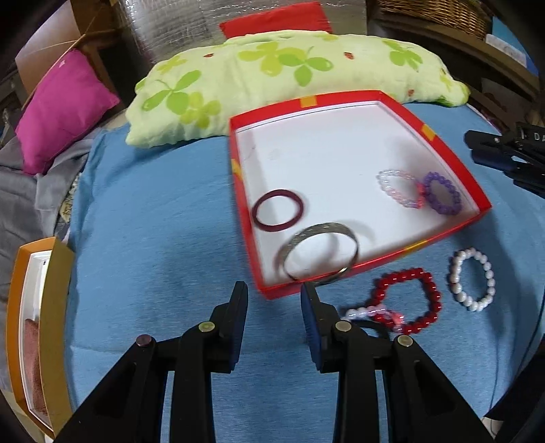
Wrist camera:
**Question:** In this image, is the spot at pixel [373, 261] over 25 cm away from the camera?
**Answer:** no

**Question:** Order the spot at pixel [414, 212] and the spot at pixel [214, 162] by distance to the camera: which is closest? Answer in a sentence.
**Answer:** Comparing how far the spot at pixel [414, 212] and the spot at pixel [214, 162] are from the camera, the nearer is the spot at pixel [414, 212].

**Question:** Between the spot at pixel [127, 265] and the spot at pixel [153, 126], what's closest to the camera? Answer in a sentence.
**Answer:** From the camera's viewpoint, the closer of the spot at pixel [127, 265] and the spot at pixel [153, 126] is the spot at pixel [127, 265].

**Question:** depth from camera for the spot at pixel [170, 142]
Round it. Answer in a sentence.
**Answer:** Measured from the camera, the spot at pixel [170, 142] is 31 cm away.

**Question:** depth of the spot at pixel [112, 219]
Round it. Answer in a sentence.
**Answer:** The photo places the spot at pixel [112, 219] at a depth of 27 cm.

